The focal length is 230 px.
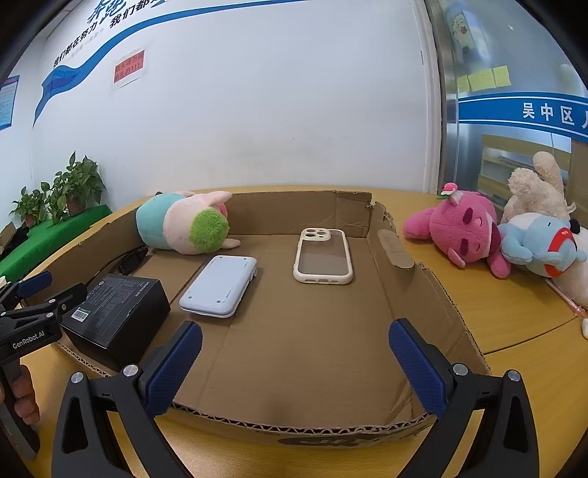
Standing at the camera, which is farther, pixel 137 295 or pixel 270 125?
pixel 270 125

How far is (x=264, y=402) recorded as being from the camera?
14.1 cm

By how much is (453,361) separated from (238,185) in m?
0.905

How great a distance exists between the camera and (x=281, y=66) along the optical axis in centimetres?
62.7

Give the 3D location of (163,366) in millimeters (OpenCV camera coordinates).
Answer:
(-49, 42, 68)

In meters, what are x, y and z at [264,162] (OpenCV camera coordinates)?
(-0.119, -0.363, 0.821)

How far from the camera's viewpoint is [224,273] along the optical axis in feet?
0.839

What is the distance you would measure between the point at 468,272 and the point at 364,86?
2.468 ft

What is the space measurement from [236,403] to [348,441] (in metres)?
0.089

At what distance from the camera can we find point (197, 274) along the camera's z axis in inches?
11.52

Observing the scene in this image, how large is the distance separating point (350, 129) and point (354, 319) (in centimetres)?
76.1

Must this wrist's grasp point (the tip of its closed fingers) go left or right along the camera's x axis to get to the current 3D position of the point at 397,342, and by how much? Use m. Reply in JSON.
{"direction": "right", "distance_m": 0.049}

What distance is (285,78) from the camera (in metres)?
0.653

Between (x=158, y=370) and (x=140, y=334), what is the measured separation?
14.3cm

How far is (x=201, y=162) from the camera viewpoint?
828 millimetres

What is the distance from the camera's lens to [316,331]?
0.673ft

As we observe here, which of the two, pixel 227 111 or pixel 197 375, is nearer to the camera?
pixel 197 375

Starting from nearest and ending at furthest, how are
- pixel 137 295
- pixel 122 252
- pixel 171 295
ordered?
pixel 137 295 < pixel 171 295 < pixel 122 252

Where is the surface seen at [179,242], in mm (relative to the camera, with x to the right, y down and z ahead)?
(-170, -19, 304)

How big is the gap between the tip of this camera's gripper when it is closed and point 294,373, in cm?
6.8

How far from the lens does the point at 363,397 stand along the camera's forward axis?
0.141m

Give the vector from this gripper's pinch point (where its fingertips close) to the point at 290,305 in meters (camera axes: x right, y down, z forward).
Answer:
(-0.006, 0.017, 0.108)

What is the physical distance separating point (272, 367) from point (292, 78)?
0.893 metres

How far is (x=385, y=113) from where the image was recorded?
2.255ft

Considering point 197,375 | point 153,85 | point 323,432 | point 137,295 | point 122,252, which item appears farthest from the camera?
point 153,85

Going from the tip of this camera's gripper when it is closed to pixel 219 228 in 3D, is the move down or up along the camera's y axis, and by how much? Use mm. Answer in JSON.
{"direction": "up", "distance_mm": 75}
